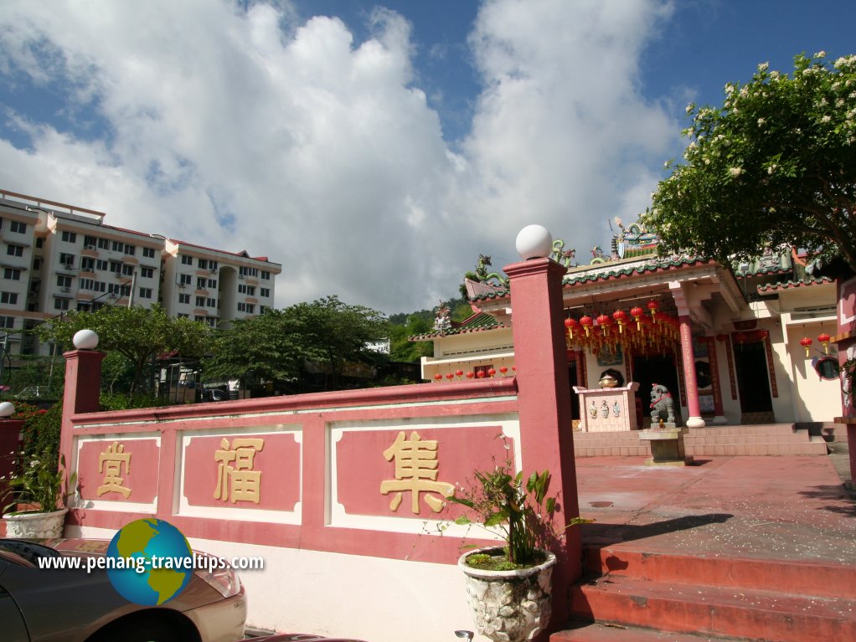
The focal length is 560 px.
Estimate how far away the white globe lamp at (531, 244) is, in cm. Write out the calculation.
Endpoints: (515, 242), (552, 242)
Actual span ≈ 27.0 cm
Apparent span = 552 − 515 = 37 px
Depth = focal length × actual span ÷ apparent span = 560 × 27.0 ÷ 37 = 408.6 cm
